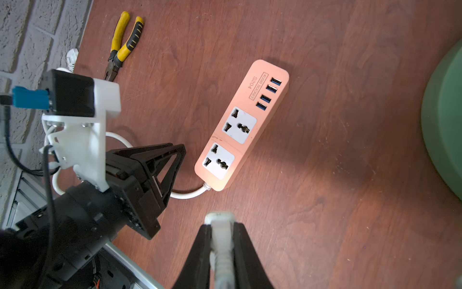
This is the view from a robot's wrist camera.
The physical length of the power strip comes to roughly 6.4 inches.
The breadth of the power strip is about 2.1 inches.
